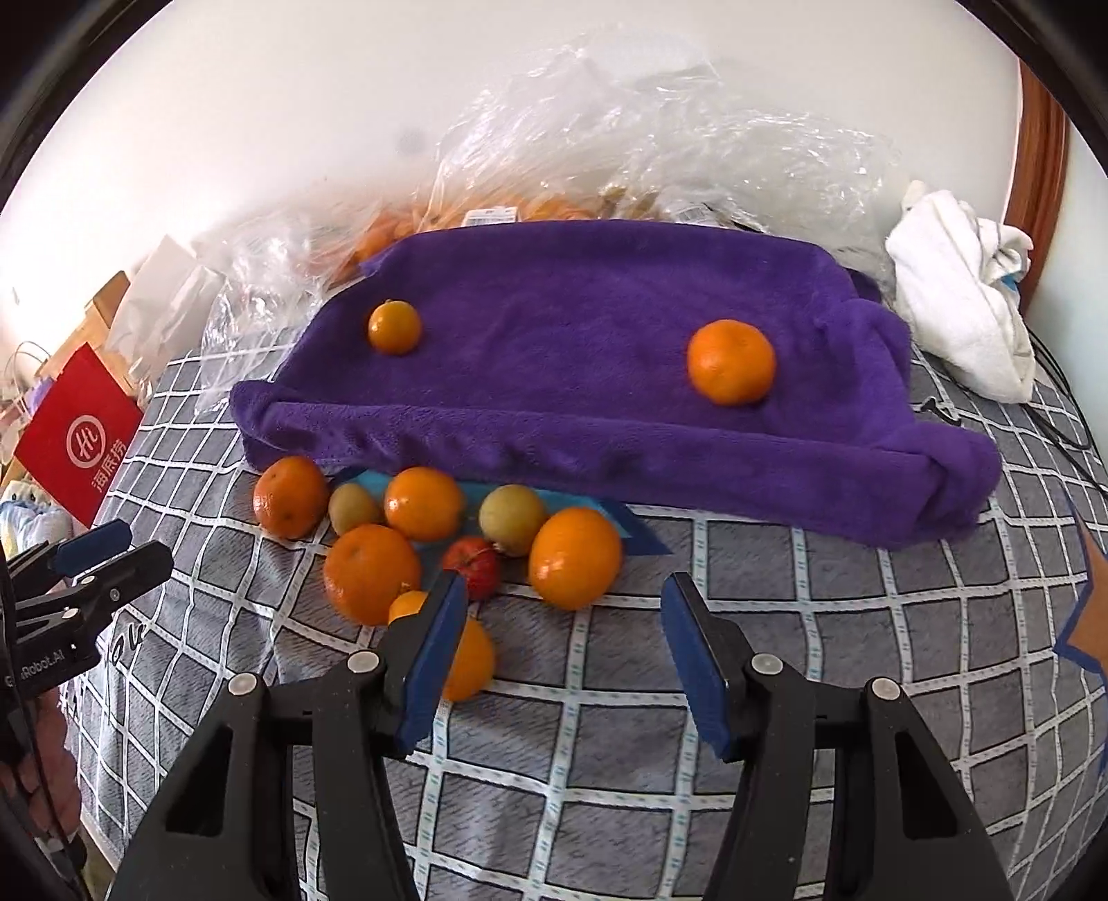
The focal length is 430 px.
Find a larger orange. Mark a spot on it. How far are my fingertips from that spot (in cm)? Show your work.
Where the fingertips would meet: at (566, 590), depth ≈ 12.9 cm
Larger orange: at (575, 561), depth ≈ 13.9 cm
Forward = object depth - fingertip depth = 13.9 - 12.9 = 1.0 cm
Right of the fingertips ≈ 0.3 cm
Down from the fingertips ≈ -0.7 cm
Total distance = √(forward² + right² + down²) = √(1.0² + 0.3² + (-0.7)²) = 1.3 cm
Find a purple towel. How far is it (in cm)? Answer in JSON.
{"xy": [544, 373], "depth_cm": 22.2}
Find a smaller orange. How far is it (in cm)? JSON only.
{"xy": [394, 324], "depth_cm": 23.0}
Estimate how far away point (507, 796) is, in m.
0.11
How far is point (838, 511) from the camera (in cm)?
14.6
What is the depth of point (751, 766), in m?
0.05
